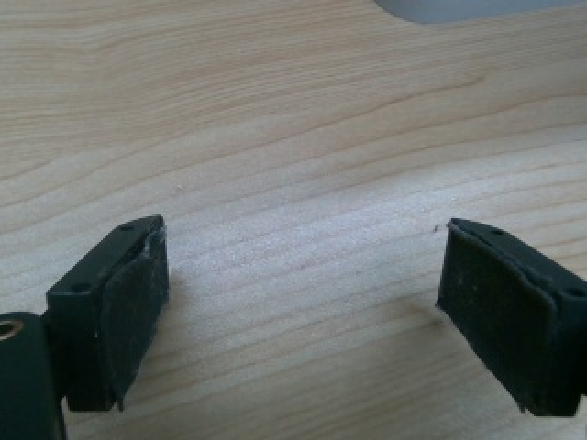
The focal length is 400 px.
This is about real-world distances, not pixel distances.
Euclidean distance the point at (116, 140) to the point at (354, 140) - 7.8 centimeters
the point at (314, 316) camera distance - 10.6 centimeters
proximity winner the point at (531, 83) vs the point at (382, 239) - the point at (382, 239)
